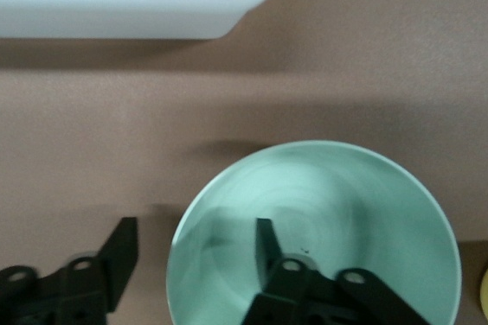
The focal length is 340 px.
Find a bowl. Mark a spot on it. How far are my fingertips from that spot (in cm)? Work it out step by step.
Where the fingertips would meet: pixel (195, 247), depth ≈ 16.4 cm
Bowl: pixel (352, 195), depth ≈ 17.3 cm
Ahead = object depth − fingertip depth = 17.3 − 16.4 = 0.9 cm
Right of the fingertips ≈ 8.1 cm
Down from the fingertips ≈ -2.4 cm
Total distance = √(ahead² + right² + down²) = √(0.9² + 8.1² + (-2.4)²) = 8.5 cm
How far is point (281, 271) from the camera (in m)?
0.111
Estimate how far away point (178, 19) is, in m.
0.104
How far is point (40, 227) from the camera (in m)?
0.178
